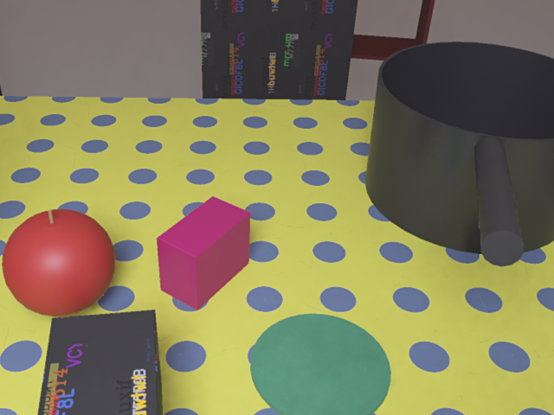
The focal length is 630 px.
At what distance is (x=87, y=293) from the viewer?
44.4 cm

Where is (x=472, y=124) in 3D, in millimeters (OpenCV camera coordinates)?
(210, -90, 695)

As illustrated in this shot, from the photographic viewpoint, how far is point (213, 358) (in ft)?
1.47

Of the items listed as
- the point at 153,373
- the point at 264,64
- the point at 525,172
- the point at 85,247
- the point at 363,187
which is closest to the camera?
the point at 153,373

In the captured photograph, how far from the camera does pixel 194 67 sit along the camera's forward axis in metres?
2.86

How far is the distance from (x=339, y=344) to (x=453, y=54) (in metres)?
0.35

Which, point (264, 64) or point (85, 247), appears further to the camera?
point (264, 64)

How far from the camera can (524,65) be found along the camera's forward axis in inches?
25.27

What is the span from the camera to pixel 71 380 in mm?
343

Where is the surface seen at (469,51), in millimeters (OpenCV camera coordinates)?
(195, -158, 652)

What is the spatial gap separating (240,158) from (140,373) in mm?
350

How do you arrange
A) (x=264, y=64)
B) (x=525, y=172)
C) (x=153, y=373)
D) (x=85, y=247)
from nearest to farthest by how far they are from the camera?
(x=153, y=373) → (x=85, y=247) → (x=525, y=172) → (x=264, y=64)

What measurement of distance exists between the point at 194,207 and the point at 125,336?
0.768ft

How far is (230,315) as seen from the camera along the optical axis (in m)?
0.48

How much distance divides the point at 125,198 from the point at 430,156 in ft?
0.93

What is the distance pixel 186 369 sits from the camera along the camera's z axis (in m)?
0.44

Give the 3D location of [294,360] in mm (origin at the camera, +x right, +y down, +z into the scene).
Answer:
(12, 107, 445)

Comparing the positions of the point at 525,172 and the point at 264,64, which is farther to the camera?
the point at 264,64

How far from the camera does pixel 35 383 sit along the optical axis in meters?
0.42

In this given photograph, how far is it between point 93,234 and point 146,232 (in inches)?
4.33

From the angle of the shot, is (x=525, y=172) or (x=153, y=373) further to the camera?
(x=525, y=172)

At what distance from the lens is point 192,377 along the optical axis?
43.3 cm

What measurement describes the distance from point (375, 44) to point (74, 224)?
148.8 cm
